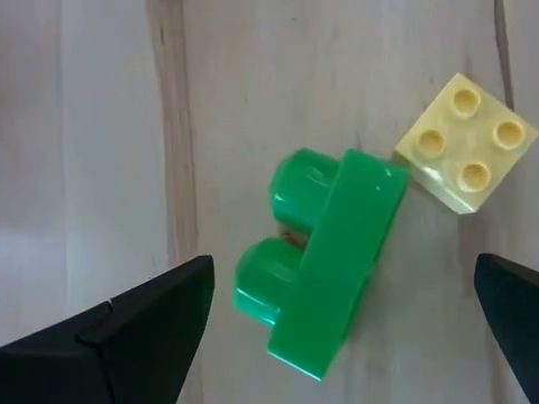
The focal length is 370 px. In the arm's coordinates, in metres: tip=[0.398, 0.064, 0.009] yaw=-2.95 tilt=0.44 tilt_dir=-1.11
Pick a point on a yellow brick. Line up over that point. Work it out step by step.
Yellow brick: at (467, 139)
Going straight down, the gripper lands at: (348, 268)
Offset right in the picture ≈ 0.035 m
Offset up in the picture ≈ 0.039 m
Picture right, in the arm's axes = (cos(yaw), sin(yaw)) = (cos(-2.95), sin(-2.95)) = (-0.982, -0.190)
Picture up, in the arm's axes = (-sin(yaw), cos(yaw)) = (0.190, -0.982)
Move = offset right * picture right + offset up * picture up = 0.035 * (-0.982, -0.190) + 0.039 * (0.190, -0.982) = (-0.027, -0.045) m
New position = tip + move = (0.398, 0.064) + (-0.027, -0.045) = (0.371, 0.019) m
Distance to move = sqrt((-0.027)^2 + (-0.045)^2) = 0.052 m
Lined up before the move (within 0.02 m)? 0.052 >= 0.02, so no
